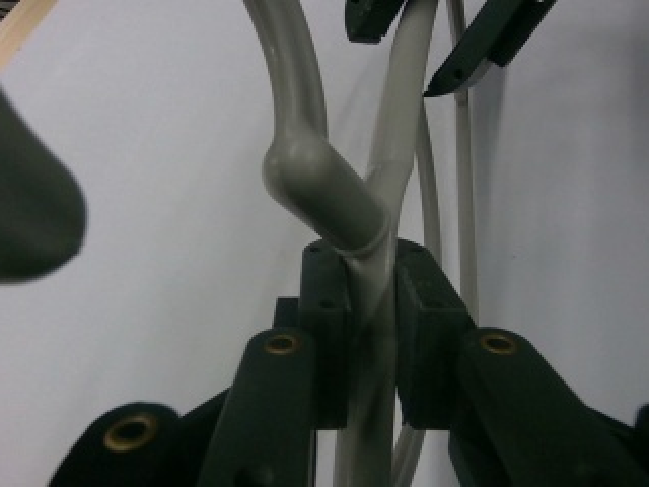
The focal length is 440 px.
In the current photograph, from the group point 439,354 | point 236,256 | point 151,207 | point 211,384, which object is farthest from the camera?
point 151,207

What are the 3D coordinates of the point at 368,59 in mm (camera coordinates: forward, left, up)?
(284, -28, 119)

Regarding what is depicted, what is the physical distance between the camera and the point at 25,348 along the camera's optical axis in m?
0.230

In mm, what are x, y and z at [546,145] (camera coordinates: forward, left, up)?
(230, -117, 52)

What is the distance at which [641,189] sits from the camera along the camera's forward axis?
0.208 m

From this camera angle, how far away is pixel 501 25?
123 millimetres

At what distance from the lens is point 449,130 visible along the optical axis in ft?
0.808

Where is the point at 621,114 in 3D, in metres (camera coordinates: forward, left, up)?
(0.230, -0.157, 0.068)

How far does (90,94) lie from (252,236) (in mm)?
191

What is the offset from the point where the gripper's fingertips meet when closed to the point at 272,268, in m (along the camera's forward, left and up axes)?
(0.111, 0.036, -0.005)

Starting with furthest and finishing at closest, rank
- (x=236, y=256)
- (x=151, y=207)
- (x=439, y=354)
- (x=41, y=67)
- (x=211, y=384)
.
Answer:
1. (x=41, y=67)
2. (x=151, y=207)
3. (x=236, y=256)
4. (x=211, y=384)
5. (x=439, y=354)

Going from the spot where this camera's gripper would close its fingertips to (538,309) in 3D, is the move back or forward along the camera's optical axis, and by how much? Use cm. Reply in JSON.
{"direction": "forward", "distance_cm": 7.8}

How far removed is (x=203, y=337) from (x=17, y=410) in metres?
0.098

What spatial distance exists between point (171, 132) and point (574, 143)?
0.783 ft

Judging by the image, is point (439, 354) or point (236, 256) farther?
point (236, 256)

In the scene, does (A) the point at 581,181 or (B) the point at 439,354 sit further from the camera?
(A) the point at 581,181

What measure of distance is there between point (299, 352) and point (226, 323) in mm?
155

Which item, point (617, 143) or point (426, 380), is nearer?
point (426, 380)

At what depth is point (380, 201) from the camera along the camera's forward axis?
0.309 ft

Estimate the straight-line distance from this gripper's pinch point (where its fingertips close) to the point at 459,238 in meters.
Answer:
0.115

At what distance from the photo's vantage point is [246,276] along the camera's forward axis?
0.740 feet

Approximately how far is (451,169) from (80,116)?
259 mm

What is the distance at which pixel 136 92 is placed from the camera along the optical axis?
313 mm

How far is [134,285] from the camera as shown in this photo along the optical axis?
236 millimetres

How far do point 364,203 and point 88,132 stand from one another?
0.928 ft

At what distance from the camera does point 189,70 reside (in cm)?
31.5

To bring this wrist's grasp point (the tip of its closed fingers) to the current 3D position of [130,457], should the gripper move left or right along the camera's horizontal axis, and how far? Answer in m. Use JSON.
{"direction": "left", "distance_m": 0.034}
